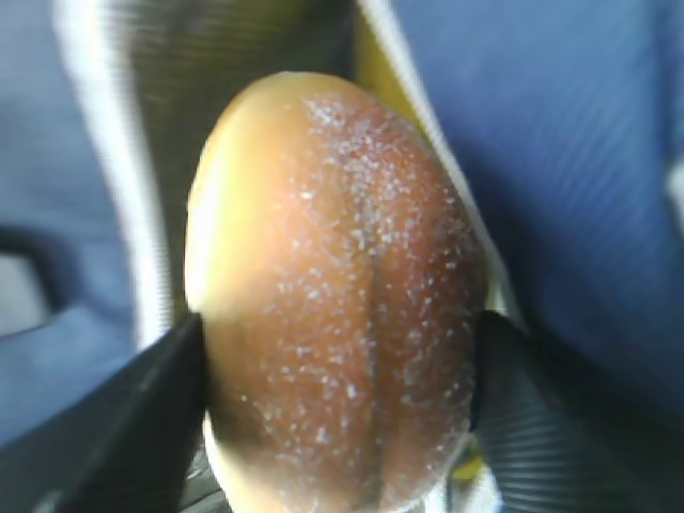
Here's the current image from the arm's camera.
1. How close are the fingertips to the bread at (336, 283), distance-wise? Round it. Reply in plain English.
Measured from the fingertips, the bread at (336, 283) is 3 cm away.
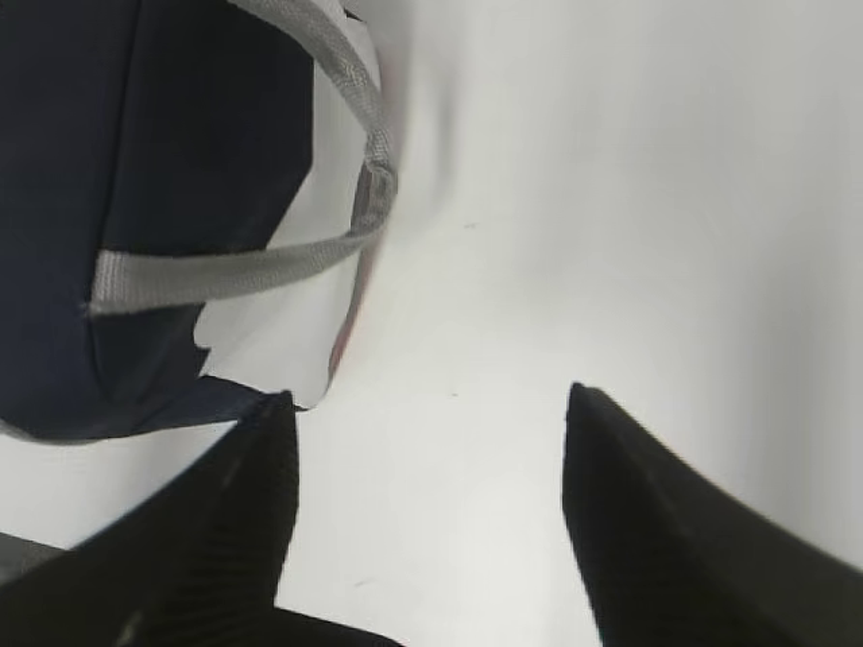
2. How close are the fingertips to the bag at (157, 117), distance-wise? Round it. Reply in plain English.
Measured from the fingertips, the bag at (157, 117) is 14 cm away.
